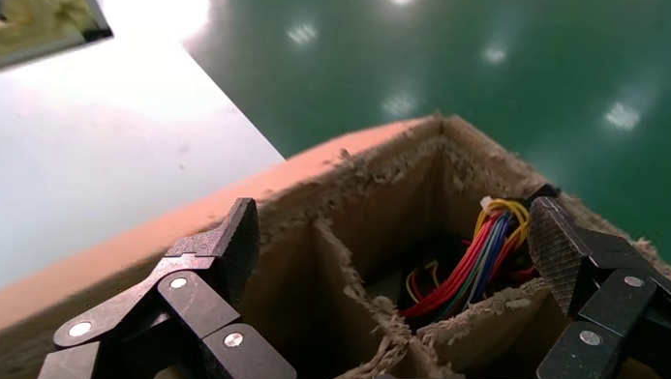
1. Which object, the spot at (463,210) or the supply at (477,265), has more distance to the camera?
The spot at (463,210) is the more distant one.
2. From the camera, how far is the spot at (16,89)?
Roughly 0.727 metres.
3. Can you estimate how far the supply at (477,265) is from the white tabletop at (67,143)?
Roughly 0.638 metres in a straight line.
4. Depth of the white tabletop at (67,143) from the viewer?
Estimated at 0.641 metres.
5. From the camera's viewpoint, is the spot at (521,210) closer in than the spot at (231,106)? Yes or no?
yes
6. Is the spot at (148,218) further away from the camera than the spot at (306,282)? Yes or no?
yes
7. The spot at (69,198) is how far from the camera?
Its depth is about 0.575 metres.
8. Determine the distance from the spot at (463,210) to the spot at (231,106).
Close to 0.513 metres.
